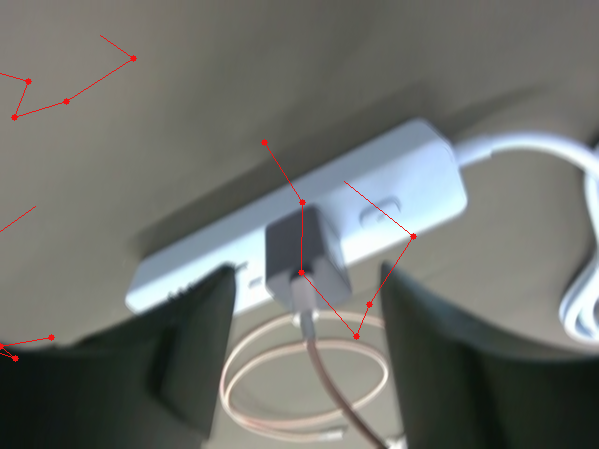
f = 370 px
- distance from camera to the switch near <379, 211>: 6 inches
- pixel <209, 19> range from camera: 5 inches
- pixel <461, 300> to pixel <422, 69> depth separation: 4 inches
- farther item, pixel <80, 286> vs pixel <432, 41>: pixel <80, 286>
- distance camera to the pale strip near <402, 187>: 6 inches
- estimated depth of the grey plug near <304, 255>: 5 inches
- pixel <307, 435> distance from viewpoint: 15 inches
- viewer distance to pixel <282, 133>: 6 inches
